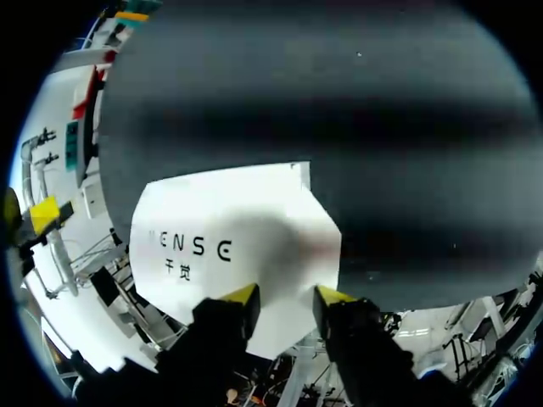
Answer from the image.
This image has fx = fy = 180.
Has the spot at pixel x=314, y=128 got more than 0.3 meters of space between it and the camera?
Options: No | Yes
No
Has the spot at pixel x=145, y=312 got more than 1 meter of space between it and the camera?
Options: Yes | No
Yes
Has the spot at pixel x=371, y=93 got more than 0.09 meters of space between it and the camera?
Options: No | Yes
Yes
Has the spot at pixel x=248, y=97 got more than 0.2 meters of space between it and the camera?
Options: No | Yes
No
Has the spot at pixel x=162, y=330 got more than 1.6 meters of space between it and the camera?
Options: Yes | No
Yes
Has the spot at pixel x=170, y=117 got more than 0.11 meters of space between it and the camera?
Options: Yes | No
Yes
